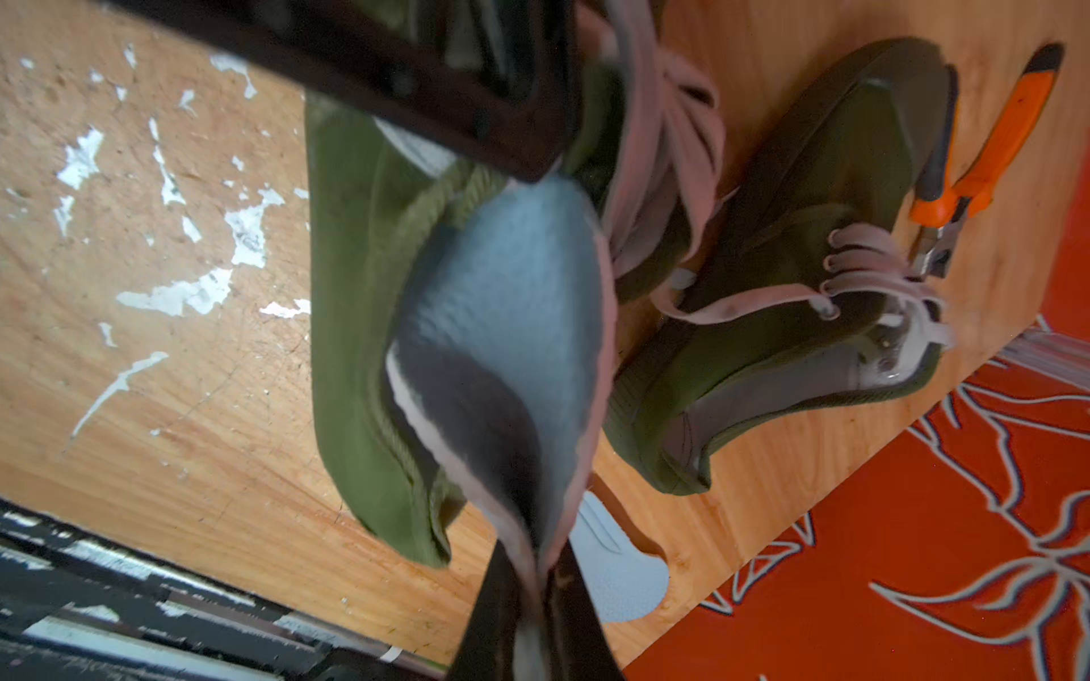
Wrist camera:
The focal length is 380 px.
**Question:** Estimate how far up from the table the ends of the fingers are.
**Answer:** I'd estimate 124 mm.

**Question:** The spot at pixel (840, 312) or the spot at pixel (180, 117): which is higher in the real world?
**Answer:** The spot at pixel (840, 312) is higher.

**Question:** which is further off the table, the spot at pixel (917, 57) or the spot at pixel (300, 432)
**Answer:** It's the spot at pixel (917, 57).

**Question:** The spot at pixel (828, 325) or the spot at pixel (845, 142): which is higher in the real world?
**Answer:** It's the spot at pixel (828, 325).

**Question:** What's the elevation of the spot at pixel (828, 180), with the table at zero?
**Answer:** Its height is 48 mm.

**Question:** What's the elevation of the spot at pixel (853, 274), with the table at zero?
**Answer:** Its height is 77 mm.

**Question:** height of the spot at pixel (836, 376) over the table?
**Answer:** It's 77 mm up.

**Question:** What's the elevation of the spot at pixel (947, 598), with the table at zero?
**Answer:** Its height is 105 mm.

